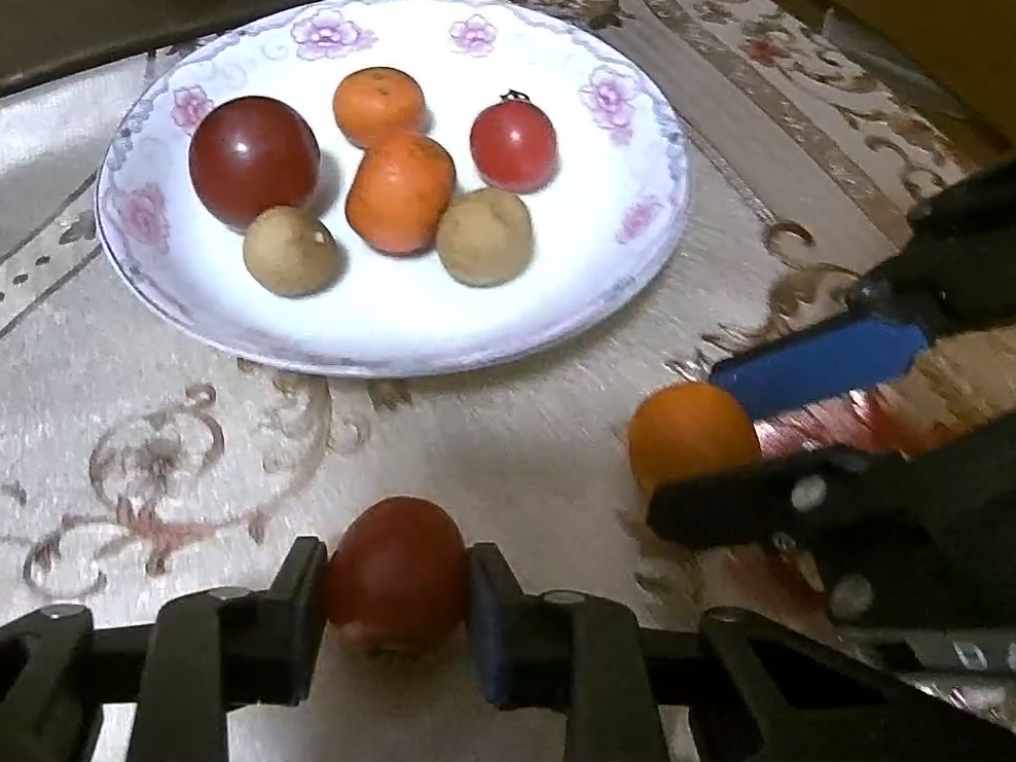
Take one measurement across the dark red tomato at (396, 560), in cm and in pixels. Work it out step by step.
Physical span ≈ 3.1 cm
Edge pixels: (396, 497), (396, 649)
Apparent span = 649 − 497 = 152 px
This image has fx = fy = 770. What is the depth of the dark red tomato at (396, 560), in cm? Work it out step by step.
Depth = focal length × physical span / apparent span = 770 × 3.1 / 152 = 15.7 cm
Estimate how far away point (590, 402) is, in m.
0.204
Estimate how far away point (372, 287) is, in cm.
22.3
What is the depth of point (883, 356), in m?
0.140
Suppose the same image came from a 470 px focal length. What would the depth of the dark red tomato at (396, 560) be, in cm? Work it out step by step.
Depth = focal length × physical span / apparent span = 470 × 3.1 / 152 = 9.6 cm
